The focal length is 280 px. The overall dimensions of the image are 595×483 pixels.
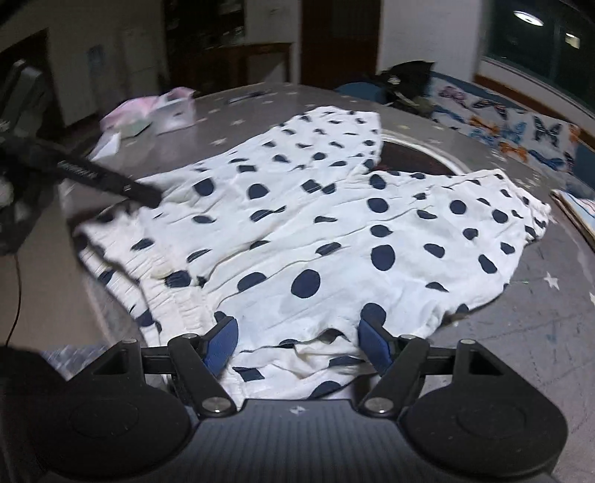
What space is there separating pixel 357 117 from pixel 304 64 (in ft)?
8.095

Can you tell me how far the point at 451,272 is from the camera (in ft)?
0.628

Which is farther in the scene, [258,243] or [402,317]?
[258,243]

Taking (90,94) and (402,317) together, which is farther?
(90,94)

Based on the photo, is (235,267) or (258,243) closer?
(235,267)

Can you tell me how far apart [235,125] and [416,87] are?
1.638 m

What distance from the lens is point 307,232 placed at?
220 millimetres

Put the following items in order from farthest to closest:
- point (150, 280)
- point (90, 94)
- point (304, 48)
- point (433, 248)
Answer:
1. point (90, 94)
2. point (304, 48)
3. point (433, 248)
4. point (150, 280)

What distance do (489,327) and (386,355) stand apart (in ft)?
0.445

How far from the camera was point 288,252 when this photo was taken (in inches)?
7.64

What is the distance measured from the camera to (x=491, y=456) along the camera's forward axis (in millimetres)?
32

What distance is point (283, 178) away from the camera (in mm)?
283

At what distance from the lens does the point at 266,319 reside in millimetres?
154

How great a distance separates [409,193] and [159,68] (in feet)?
16.108

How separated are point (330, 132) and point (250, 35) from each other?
3085mm

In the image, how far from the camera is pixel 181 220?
0.750 ft

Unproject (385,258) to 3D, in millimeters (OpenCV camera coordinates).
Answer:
(64, 1, 195)

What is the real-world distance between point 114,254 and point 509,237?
1.233 feet

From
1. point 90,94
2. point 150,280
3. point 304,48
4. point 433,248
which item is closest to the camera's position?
point 150,280

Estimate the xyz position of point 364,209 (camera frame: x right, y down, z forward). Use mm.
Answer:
(62, -44, 247)

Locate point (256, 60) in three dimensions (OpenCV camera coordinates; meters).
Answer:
(-0.454, -2.229, 2.522)

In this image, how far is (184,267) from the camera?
19.0 centimetres

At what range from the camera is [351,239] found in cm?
21.1
